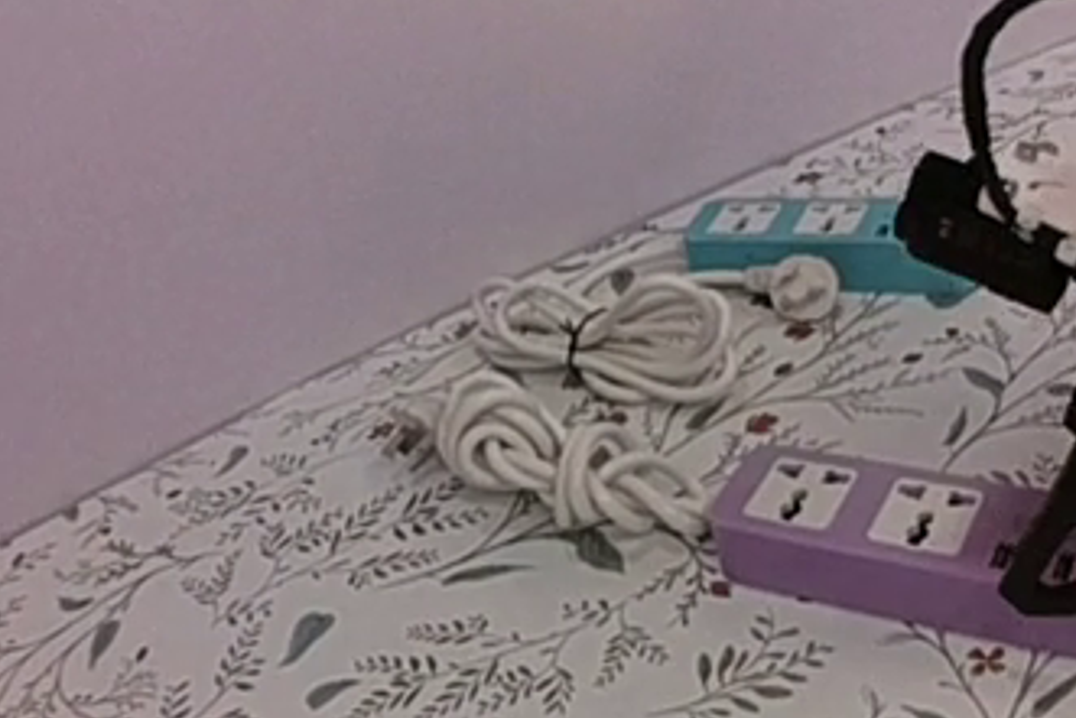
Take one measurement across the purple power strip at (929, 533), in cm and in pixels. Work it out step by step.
True size ≈ 5.4 cm
Opposite edges: (911, 623), (942, 476)
Size in the image = sqrt((942 - 911)^2 + (623 - 476)^2) = 150 px
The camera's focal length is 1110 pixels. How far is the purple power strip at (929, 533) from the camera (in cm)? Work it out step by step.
Depth = focal length * true size / size in the image = 1110 * 5.4 / 150 = 40.0 cm
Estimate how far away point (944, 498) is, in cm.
39.1
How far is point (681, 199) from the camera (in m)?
0.704
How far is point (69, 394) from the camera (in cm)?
55.3
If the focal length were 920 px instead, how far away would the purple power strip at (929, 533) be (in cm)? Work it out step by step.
Depth = focal length * true size / size in the image = 920 * 5.4 / 150 = 33.1 cm
